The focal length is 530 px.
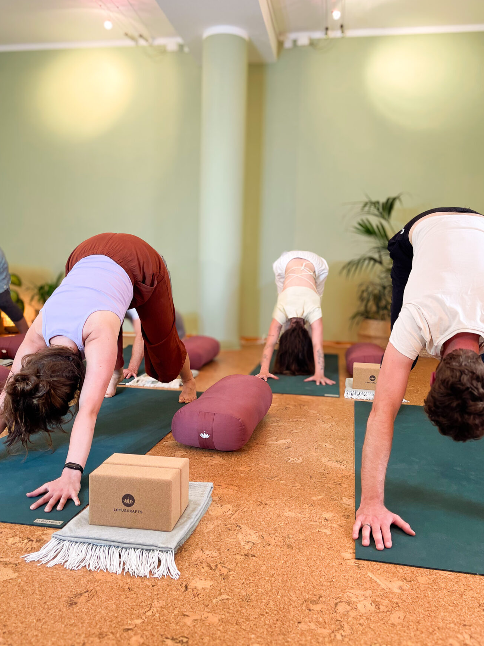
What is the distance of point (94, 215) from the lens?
6128mm

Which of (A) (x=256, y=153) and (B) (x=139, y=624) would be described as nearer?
(B) (x=139, y=624)

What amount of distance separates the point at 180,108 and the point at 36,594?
549cm

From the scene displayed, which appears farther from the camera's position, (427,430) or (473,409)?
(427,430)

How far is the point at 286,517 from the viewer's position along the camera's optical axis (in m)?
1.78

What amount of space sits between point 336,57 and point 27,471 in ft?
17.2

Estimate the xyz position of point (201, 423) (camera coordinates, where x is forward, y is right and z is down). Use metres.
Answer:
(2.32, -0.18, 0.44)

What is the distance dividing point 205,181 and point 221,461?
360 cm

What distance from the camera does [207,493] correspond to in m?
1.83

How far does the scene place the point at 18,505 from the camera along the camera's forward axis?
1.80 meters

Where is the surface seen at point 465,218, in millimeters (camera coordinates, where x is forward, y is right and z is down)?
(1807, 771, -360)

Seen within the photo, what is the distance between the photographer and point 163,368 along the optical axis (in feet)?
8.71

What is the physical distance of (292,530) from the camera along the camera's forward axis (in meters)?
1.70

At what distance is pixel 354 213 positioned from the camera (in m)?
5.69

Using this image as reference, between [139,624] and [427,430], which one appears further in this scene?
[427,430]

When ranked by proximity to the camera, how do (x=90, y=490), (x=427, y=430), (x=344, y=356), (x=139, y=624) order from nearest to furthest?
(x=139, y=624), (x=90, y=490), (x=427, y=430), (x=344, y=356)

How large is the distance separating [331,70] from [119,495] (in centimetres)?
535

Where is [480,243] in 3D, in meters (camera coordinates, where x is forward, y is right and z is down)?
(1.66, 0.76, -0.25)

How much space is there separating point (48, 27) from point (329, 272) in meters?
3.99

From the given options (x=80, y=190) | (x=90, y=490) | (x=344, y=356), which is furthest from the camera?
(x=80, y=190)

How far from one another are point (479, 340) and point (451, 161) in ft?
15.0

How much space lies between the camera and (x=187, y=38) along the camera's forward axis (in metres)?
5.17

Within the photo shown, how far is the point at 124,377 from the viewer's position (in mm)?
3462
